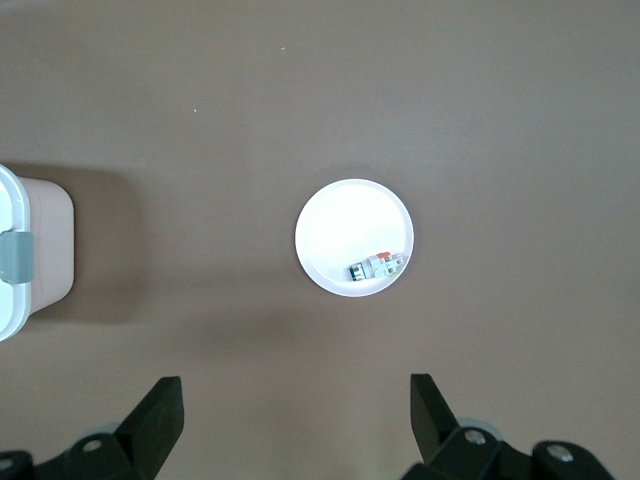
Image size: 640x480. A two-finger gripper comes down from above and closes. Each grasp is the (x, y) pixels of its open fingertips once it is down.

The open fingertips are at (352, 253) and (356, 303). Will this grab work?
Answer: Yes

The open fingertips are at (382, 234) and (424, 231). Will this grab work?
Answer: Yes

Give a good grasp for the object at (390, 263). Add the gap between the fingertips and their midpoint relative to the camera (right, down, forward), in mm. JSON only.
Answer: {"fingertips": [[384, 216], [406, 199]], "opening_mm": 43, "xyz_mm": [116, -53, 613]}

